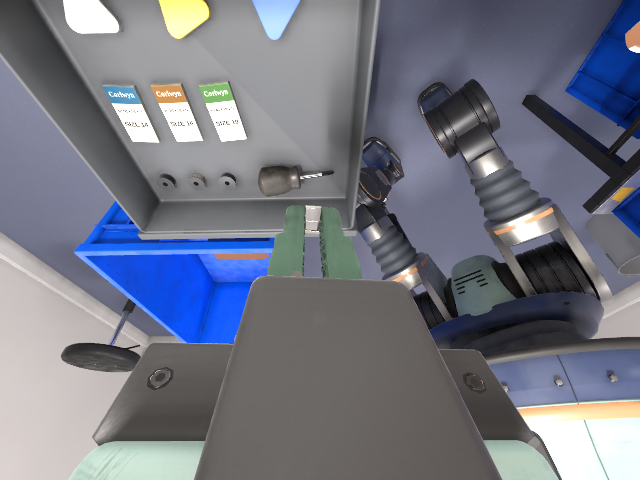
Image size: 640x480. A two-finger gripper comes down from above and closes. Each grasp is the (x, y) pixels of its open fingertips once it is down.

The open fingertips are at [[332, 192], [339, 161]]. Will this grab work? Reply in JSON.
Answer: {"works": false, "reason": "slips"}

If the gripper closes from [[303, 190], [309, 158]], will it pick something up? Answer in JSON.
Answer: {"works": true}

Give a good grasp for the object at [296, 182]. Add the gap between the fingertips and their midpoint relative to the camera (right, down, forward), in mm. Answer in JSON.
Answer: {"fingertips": [[256, 177], [326, 162]], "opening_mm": 90, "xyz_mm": [-36, -86, 320]}

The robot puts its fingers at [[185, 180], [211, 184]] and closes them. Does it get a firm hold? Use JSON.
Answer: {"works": true}

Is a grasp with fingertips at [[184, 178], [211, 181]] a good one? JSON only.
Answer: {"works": true}

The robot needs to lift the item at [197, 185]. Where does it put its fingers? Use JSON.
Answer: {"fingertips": [[183, 179], [212, 181]]}

